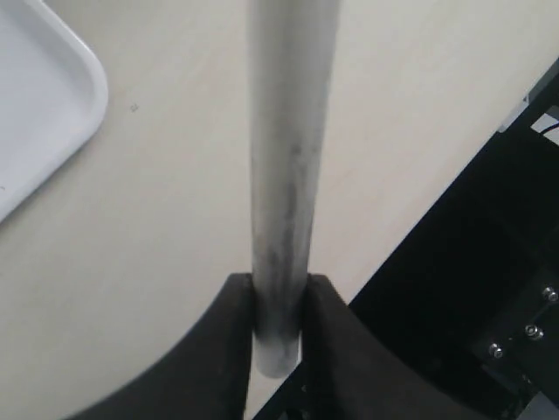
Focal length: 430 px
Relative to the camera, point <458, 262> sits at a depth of 300 mm.
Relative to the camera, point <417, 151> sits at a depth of 269 mm.
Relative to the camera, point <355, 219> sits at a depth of 276 mm.
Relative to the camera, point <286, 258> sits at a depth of 103 mm.
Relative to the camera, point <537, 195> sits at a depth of 423 mm.
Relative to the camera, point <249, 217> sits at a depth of 264 mm.
